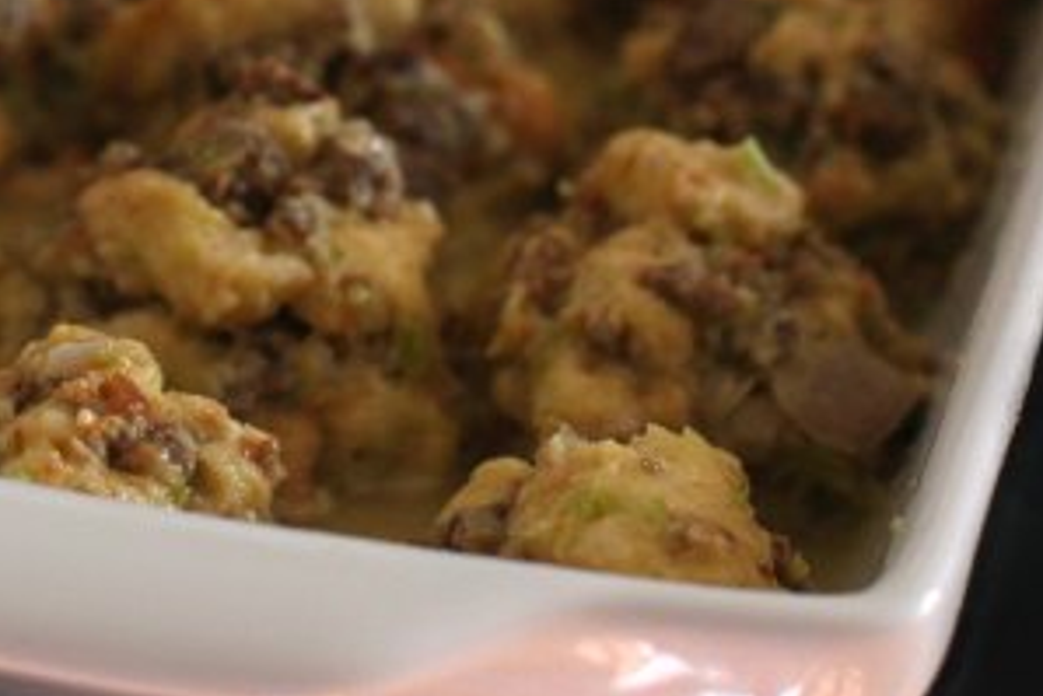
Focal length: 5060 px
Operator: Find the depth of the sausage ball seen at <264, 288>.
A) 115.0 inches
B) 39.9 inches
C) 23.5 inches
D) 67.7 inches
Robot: C) 23.5 inches
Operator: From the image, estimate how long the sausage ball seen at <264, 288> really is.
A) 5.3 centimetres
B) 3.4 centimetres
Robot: A) 5.3 centimetres
